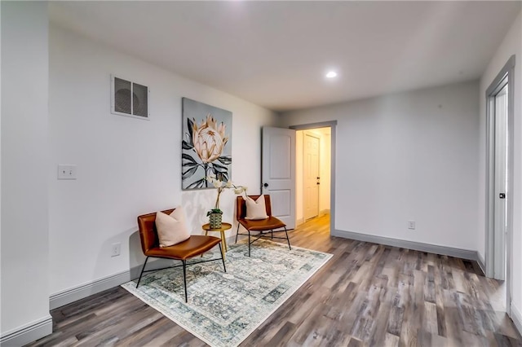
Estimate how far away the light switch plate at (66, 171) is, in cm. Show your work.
Opposite edges: (57, 172), (76, 172)
Physical size: about 16.0 cm
Apparent size = 76 - 57 = 19 px
Focal length: about 230 px
Depth = focal length * physical size / apparent size = 230 * 16.0 / 19 = 193.7 cm
